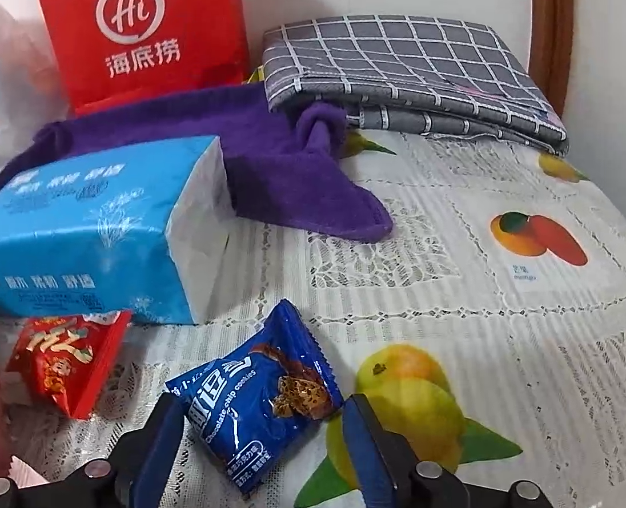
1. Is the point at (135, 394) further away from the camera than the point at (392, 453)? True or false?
True
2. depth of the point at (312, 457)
10.6 cm
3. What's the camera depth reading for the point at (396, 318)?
15.4 cm
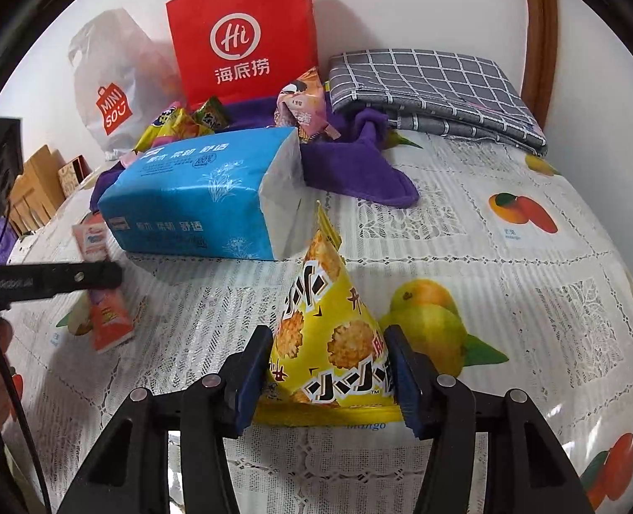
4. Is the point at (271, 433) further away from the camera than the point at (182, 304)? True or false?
False
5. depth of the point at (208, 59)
29.6 cm
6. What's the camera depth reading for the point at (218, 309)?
14.0 cm
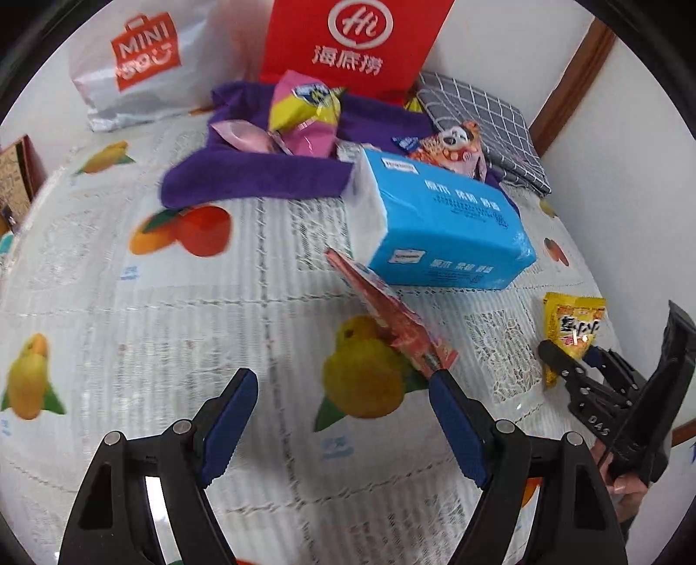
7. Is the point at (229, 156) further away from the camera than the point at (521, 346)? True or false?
False
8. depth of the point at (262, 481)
10.9 cm
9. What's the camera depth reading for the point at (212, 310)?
14.6 cm
